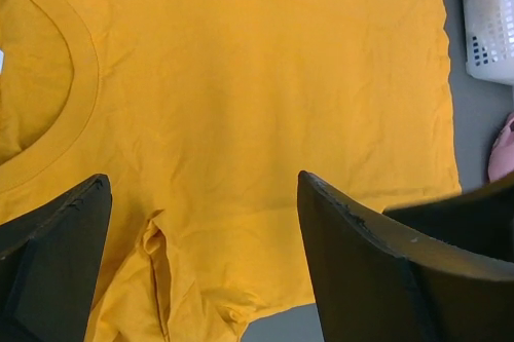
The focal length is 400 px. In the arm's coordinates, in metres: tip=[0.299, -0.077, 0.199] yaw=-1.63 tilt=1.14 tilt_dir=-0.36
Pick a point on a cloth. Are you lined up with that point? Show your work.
Cloth: pixel (207, 45)
Where the gripper would land if lowered straight down: (76, 192)
Offset right in the picture ≈ 0.113 m
Offset up in the picture ≈ 0.138 m
Picture right, in the arm's axes = (cos(yaw), sin(yaw)) = (cos(-1.63), sin(-1.63)) = (-0.059, -0.998)
Picture up, in the arm's axes = (-sin(yaw), cos(yaw)) = (0.998, -0.059)
Move = offset right × picture right + offset up × picture up = 0.113 × (-0.059, -0.998) + 0.138 × (0.998, -0.059) = (0.131, -0.121) m
New position = tip + move = (0.299, -0.077) + (0.131, -0.121) = (0.430, -0.198) m
Length of the move = √(0.131² + (-0.121)²) = 0.178 m
Lined up (within 0.02 m)? 0.178 ≥ 0.02, so no
